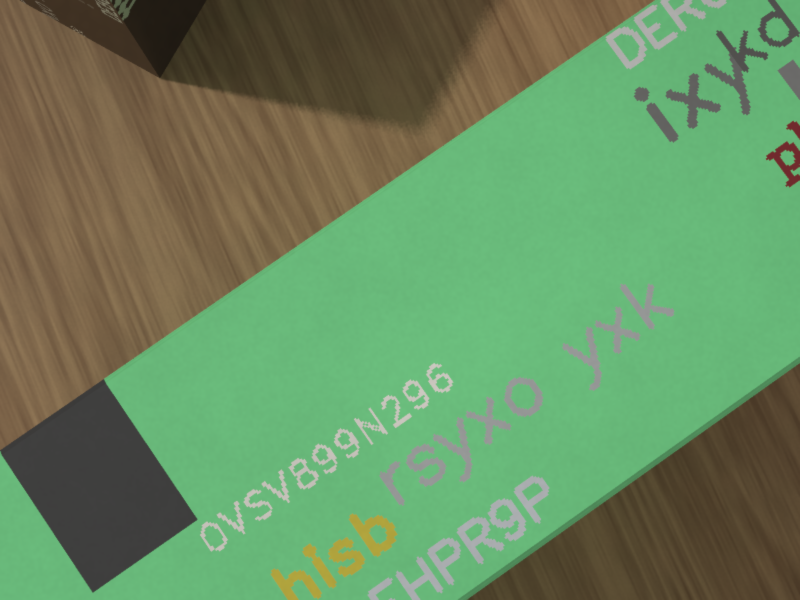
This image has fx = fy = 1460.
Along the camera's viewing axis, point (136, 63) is 49 centimeters out.
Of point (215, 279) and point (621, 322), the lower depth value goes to point (621, 322).
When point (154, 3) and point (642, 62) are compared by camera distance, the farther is point (154, 3).
